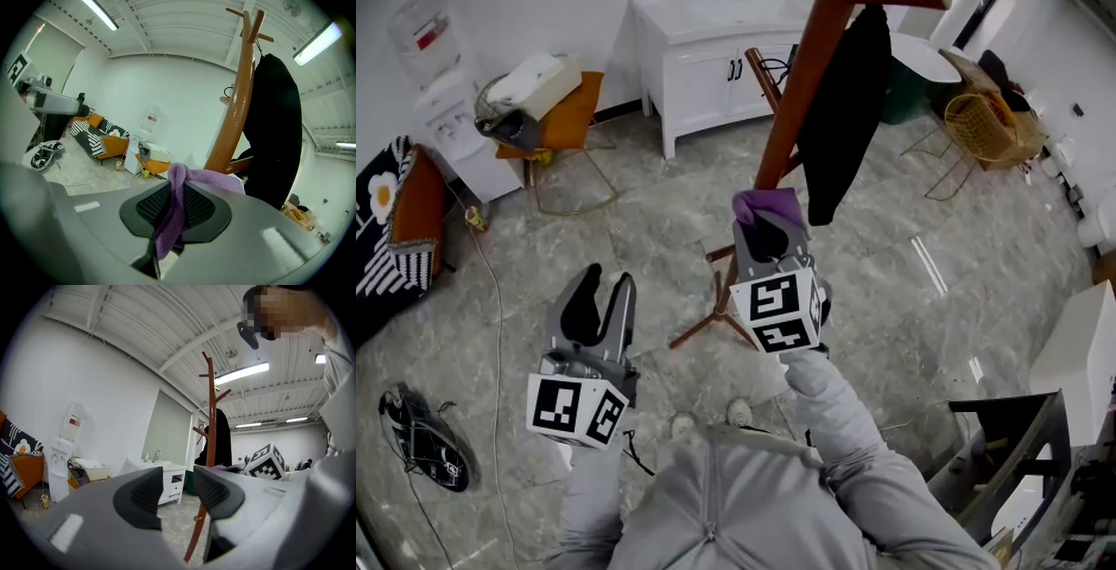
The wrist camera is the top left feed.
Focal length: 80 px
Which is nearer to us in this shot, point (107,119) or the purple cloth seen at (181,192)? The purple cloth seen at (181,192)
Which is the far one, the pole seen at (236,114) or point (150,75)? Point (150,75)
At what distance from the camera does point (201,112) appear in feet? 4.8 feet
